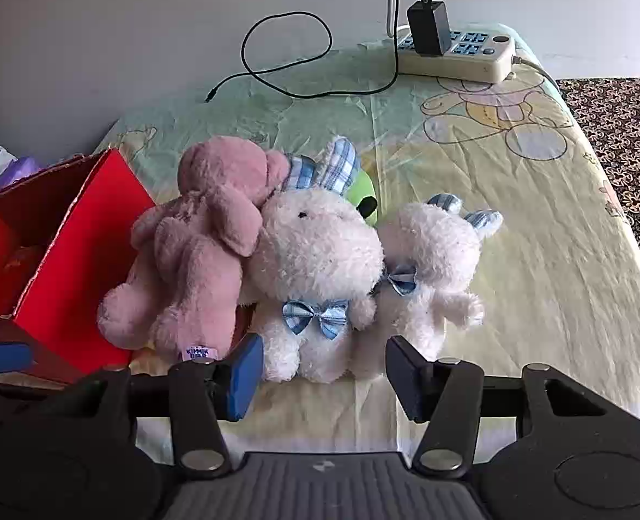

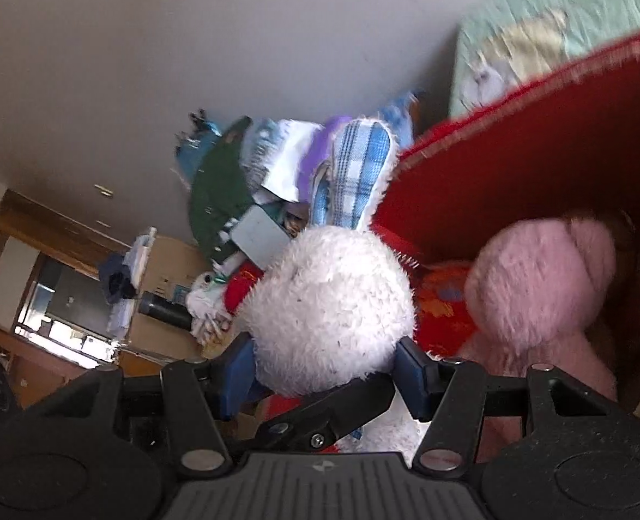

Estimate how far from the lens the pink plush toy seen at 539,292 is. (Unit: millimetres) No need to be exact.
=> About 138 mm
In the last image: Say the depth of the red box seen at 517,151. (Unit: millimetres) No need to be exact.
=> About 170 mm
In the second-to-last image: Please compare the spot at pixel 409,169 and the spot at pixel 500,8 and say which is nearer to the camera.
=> The spot at pixel 409,169
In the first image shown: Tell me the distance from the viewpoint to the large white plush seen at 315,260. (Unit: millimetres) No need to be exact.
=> About 212 mm
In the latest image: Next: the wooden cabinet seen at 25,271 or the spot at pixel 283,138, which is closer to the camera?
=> The spot at pixel 283,138
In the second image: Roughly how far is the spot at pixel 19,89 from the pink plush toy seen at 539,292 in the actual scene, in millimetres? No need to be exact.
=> About 1376 mm
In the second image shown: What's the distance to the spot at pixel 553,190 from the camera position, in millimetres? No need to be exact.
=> About 183 mm
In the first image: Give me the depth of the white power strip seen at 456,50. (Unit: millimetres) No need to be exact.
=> About 444 mm
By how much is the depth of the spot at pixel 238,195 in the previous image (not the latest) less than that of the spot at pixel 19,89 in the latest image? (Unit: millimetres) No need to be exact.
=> 688 mm
